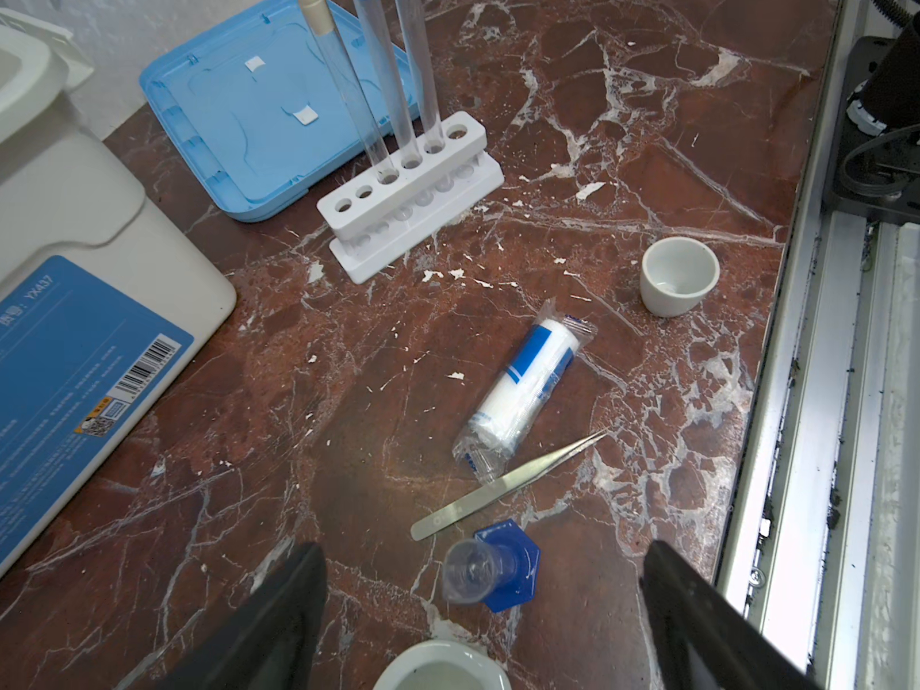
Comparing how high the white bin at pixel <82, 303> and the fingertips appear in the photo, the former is higher.
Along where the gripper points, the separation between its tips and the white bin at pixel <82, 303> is 15.0 centimetres.
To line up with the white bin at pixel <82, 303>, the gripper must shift left.
